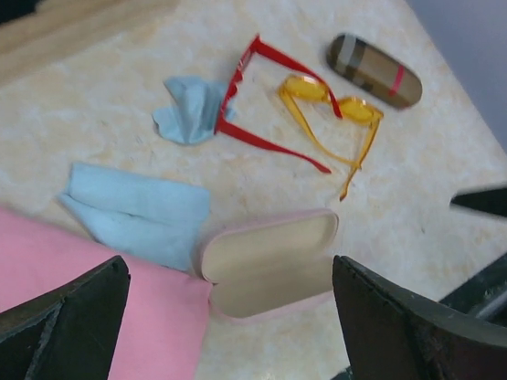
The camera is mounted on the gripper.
Do you know how wide the brown red-striped case is (millimeters)? Answer: 58 millimeters
If you measured the brown red-striped case with a tape, what would you get along its longest side (millimeters)? Answer: 158 millimeters
Need to know the nearer one: the brown red-striped case or the light blue cloth at (x=149, y=218). Answer: the light blue cloth
